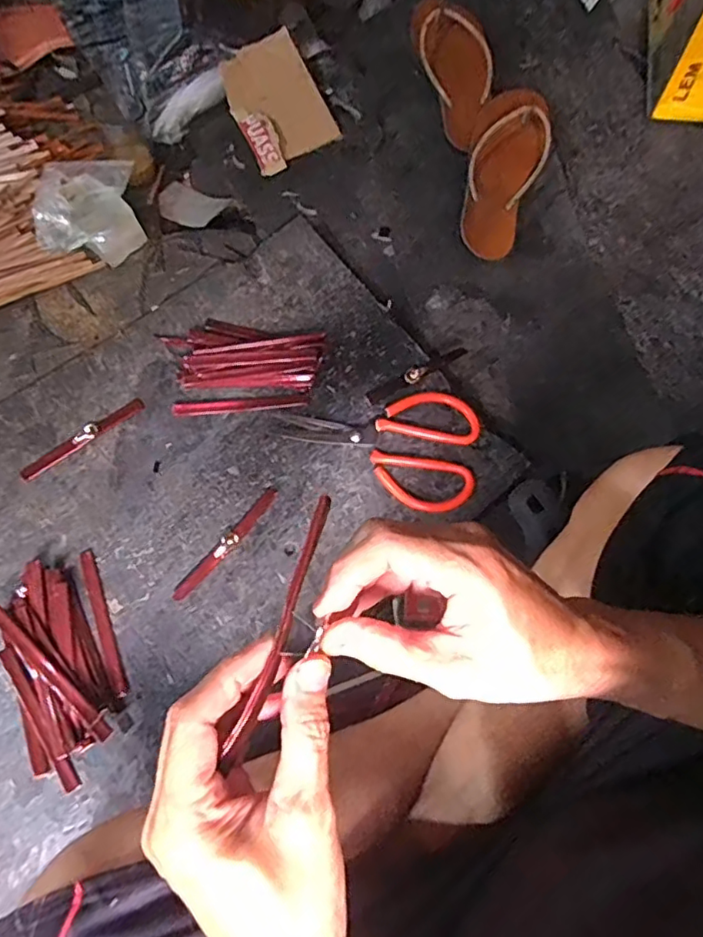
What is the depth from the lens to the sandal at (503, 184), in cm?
73.9
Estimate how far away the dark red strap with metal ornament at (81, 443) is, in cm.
63.6
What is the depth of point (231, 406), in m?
0.65
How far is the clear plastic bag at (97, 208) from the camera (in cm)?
72.9
